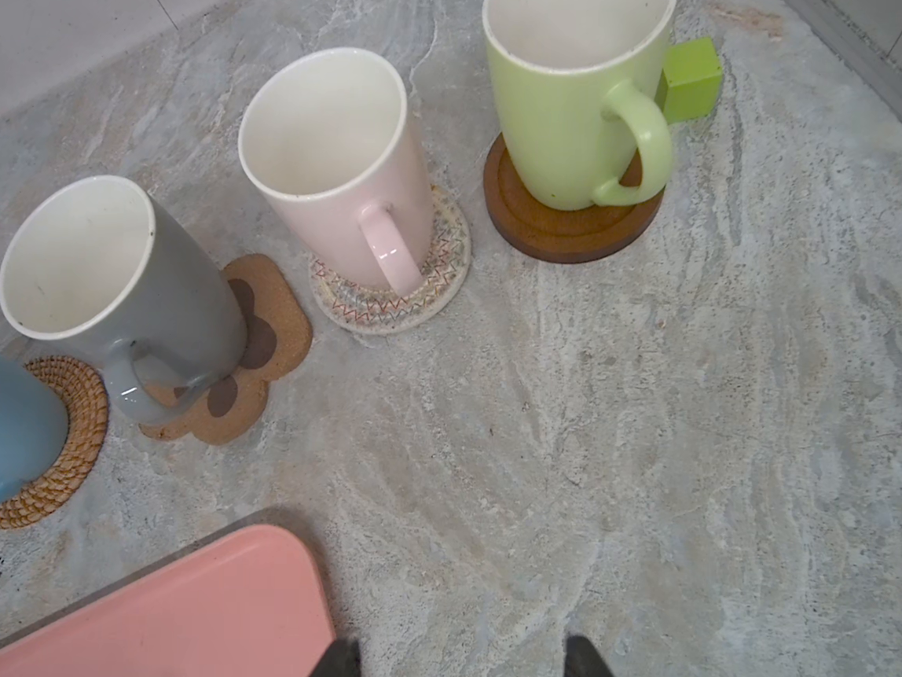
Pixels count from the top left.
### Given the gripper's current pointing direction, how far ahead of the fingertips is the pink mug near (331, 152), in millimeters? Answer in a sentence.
Looking down the gripper's axis, the fingertips are behind the pink mug near (331, 152) by 239 millimeters.

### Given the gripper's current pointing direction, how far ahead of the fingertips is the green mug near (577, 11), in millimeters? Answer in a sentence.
Looking down the gripper's axis, the fingertips are behind the green mug near (577, 11) by 251 millimeters.

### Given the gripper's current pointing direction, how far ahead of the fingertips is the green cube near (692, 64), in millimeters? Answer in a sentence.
Looking down the gripper's axis, the fingertips are behind the green cube near (692, 64) by 285 millimeters.

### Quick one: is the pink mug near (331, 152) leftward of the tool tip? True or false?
true

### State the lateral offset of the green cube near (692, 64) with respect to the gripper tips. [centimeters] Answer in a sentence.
For the fingers to line up with the green cube near (692, 64), the hand should shift 13.7 centimeters right.

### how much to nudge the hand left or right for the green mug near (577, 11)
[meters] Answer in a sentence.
Seen from the wrist camera, the green mug near (577, 11) is offset from the fingertips by 0.061 meters right.

